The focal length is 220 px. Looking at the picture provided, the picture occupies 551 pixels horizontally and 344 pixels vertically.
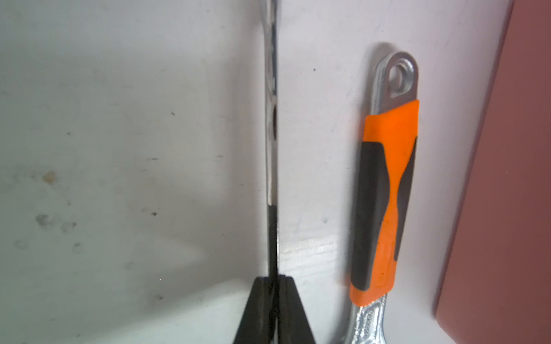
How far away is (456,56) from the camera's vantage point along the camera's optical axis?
0.13m

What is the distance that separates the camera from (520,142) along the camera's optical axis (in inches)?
4.71

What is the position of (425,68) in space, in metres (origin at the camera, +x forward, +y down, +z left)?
(0.120, -0.054, -0.083)

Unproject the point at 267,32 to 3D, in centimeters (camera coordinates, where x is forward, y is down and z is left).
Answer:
(9.0, -5.5, 0.3)

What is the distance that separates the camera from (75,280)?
86mm

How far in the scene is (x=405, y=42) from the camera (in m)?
0.11

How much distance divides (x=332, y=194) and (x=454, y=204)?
94 millimetres

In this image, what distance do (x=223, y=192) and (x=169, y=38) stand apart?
0.196 feet

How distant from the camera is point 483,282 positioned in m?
0.13

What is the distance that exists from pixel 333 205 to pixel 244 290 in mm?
58

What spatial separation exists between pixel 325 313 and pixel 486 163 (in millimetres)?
129

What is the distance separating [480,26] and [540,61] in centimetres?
3.5

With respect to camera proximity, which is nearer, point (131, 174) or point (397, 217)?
point (131, 174)

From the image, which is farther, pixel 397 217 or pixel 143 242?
pixel 397 217

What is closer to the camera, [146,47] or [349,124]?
[146,47]

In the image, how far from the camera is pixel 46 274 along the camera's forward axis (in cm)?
8.3

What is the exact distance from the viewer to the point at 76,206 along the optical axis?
8.3 centimetres

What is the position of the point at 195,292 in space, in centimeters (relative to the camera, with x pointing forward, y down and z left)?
(10.1, 5.0, 3.5)

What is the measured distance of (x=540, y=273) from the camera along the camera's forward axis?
0.11 m

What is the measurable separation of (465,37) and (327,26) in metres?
0.09

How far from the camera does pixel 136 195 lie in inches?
3.46
